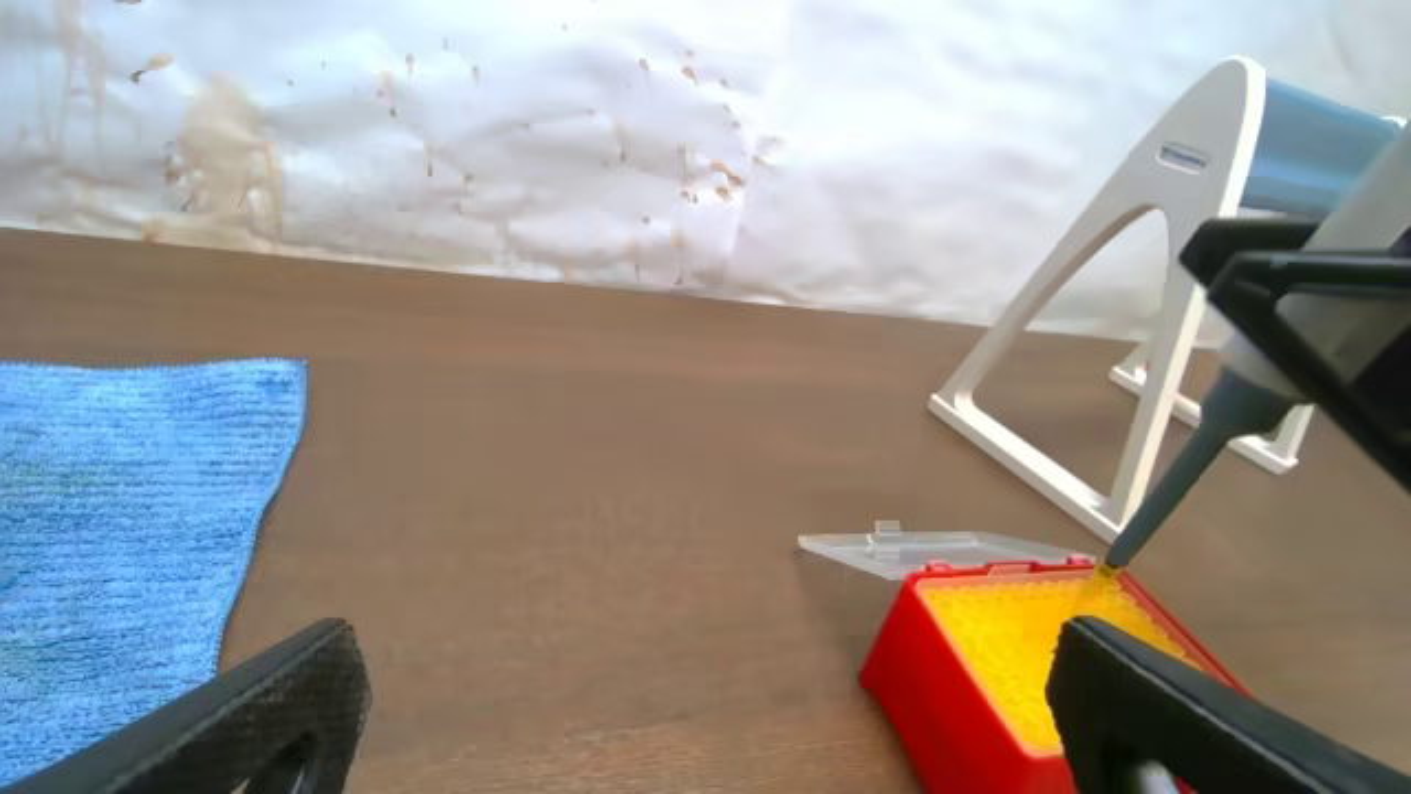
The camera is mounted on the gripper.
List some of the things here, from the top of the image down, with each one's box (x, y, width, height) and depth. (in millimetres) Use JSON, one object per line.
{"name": "white pipette stand", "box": [928, 57, 474, 483], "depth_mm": 383}
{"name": "blue cloth", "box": [0, 360, 306, 425], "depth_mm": 299}
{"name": "red pipette tip box", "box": [860, 556, 383, 238], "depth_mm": 264}

